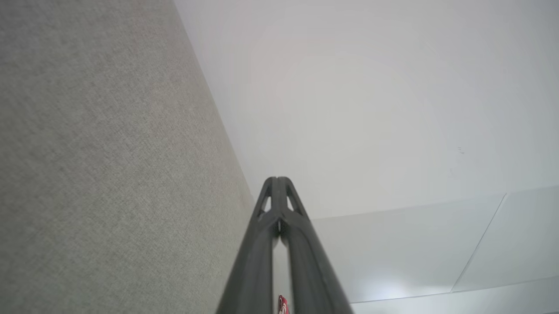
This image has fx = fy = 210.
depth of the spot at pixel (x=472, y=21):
39.3 centimeters
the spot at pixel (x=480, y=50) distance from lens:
41.2 centimeters
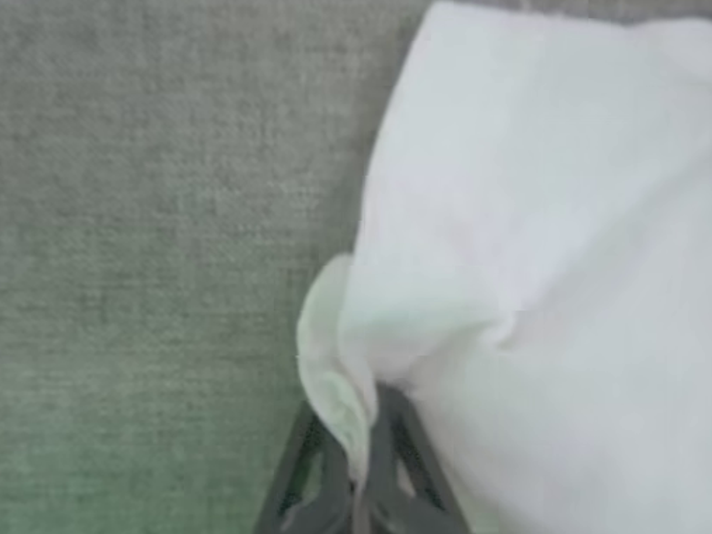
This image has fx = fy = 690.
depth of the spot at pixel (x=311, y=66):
10.8 centimeters
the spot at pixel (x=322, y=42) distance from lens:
10.9 centimeters
